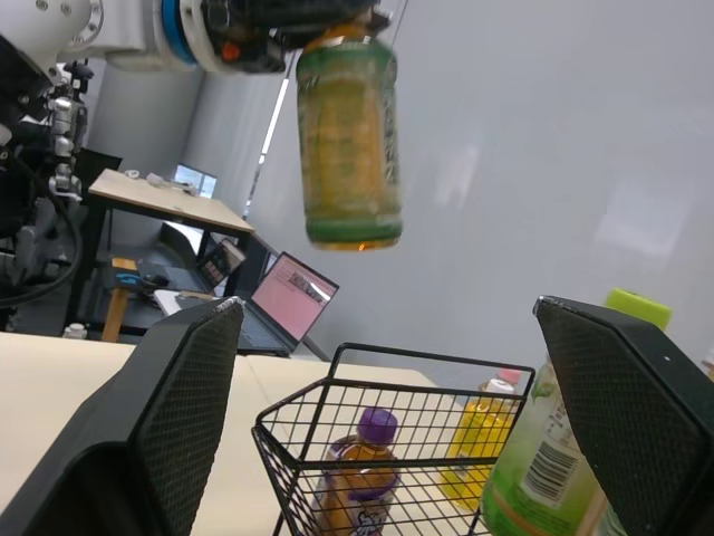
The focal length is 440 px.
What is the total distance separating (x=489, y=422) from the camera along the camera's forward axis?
19.67 inches

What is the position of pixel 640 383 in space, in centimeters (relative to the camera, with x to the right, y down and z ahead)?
(4.4, 1.8, 6.7)

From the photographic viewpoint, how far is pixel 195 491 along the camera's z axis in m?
0.073

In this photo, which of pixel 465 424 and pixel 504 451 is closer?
pixel 504 451

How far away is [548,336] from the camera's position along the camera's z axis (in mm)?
100

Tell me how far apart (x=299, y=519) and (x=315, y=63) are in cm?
22.5

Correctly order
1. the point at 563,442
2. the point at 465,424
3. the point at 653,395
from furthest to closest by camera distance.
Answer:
the point at 465,424 > the point at 563,442 > the point at 653,395

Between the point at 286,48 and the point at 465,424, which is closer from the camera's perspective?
the point at 286,48

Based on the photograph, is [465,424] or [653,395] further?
[465,424]

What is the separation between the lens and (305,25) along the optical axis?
23.4 cm

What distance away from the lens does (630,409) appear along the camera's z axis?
0.069 meters

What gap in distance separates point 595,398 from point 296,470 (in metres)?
0.196

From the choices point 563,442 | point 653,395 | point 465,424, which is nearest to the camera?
point 653,395

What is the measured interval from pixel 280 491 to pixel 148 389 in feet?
0.507

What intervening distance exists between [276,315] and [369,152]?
3.359ft

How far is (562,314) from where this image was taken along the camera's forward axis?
0.303 feet

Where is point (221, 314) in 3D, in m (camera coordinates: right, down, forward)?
(-0.027, 0.009, 0.088)

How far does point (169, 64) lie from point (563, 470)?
1.077 feet

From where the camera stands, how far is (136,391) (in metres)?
0.062

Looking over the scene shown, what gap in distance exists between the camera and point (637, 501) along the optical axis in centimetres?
6.7

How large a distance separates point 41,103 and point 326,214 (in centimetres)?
20.0

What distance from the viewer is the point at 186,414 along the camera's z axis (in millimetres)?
69

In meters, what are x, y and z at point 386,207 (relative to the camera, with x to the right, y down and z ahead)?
(0.015, -0.034, 0.239)
